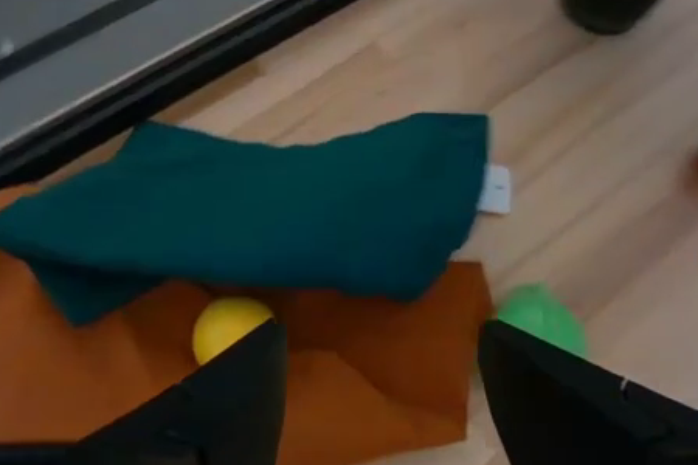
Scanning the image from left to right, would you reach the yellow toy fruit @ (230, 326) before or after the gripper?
before

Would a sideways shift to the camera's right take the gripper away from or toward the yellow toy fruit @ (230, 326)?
away from

